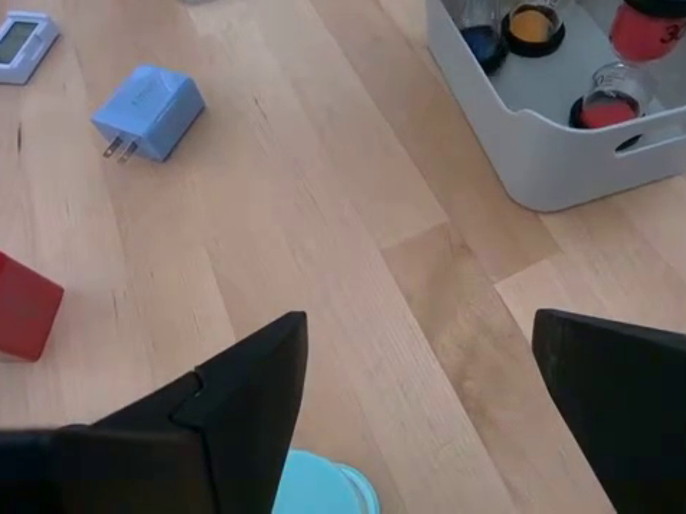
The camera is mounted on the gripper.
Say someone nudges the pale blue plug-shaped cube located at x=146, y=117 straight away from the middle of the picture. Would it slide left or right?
left
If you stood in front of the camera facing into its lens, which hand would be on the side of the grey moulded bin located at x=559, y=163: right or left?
left
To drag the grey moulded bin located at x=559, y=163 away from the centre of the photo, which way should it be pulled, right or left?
right
